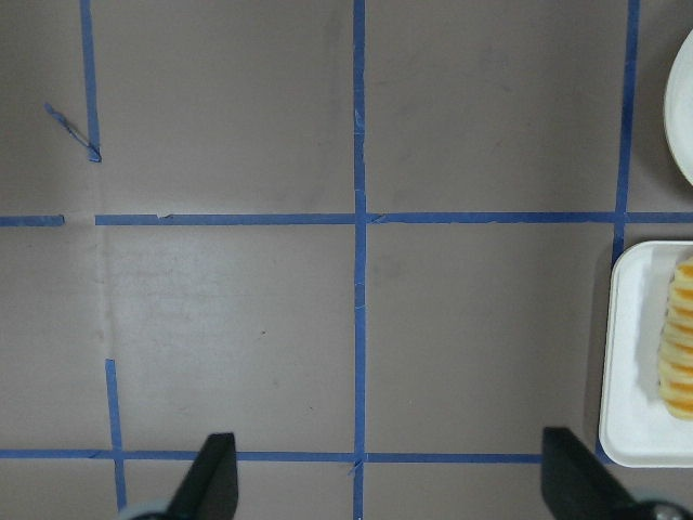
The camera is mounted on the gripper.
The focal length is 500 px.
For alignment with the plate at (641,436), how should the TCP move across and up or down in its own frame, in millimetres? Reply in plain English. Move 271 mm right and 146 mm down.
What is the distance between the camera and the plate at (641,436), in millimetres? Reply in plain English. 489 mm from the camera.
